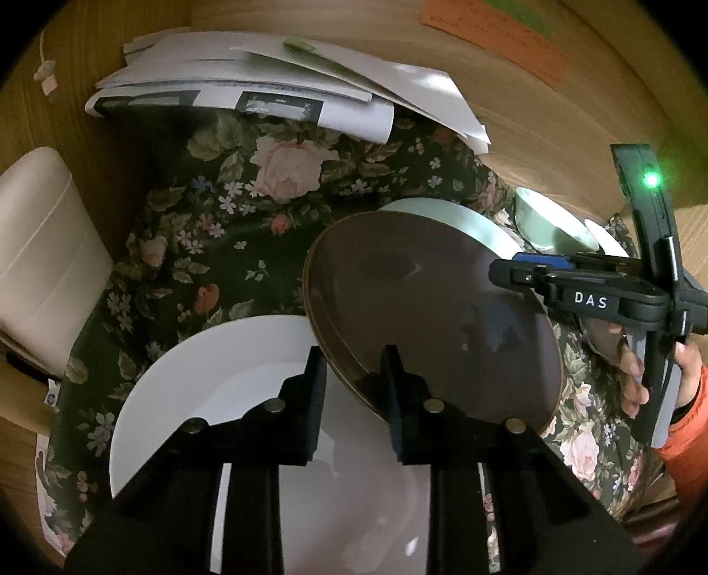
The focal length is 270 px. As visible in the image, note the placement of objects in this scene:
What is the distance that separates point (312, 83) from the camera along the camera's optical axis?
0.11 meters

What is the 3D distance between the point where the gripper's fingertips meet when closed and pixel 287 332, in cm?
4.2

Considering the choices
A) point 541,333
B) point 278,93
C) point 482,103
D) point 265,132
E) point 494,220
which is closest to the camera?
point 278,93

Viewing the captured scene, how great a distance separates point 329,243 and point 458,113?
14.0 cm

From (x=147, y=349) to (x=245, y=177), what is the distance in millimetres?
136

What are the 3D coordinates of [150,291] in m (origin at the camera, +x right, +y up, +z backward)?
(-0.136, -0.004, -0.144)

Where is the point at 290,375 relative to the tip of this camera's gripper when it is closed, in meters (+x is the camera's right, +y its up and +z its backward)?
(-0.035, -0.016, -0.013)

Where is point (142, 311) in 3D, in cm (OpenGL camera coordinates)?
(-13.4, -1.7, -13.3)

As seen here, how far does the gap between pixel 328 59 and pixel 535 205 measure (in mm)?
369

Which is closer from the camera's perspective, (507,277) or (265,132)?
(265,132)

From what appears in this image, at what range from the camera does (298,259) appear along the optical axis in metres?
0.20

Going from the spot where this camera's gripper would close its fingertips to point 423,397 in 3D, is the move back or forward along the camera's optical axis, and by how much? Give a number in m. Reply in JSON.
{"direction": "back", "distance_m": 0.043}

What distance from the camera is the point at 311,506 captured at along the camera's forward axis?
0.10 metres

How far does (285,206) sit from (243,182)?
0.137 ft

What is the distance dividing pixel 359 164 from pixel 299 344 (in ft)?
0.45

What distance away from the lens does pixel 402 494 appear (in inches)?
4.51

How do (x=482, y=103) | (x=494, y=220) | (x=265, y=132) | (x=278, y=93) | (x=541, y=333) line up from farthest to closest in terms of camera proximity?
1. (x=494, y=220)
2. (x=482, y=103)
3. (x=541, y=333)
4. (x=265, y=132)
5. (x=278, y=93)

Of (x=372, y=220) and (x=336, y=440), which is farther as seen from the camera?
(x=372, y=220)

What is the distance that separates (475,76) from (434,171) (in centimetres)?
16.9

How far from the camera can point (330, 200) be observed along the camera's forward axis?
0.724 feet

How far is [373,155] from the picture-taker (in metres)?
0.19

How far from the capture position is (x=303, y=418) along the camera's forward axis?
0.252 feet

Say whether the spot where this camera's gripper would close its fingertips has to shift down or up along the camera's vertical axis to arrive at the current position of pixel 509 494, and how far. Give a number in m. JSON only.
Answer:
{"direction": "down", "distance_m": 0.020}

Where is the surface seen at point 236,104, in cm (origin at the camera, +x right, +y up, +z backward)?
(-6.1, 9.5, -10.9)

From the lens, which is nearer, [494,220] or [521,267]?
[521,267]

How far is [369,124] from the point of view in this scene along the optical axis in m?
0.13

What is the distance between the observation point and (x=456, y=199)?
0.26 meters
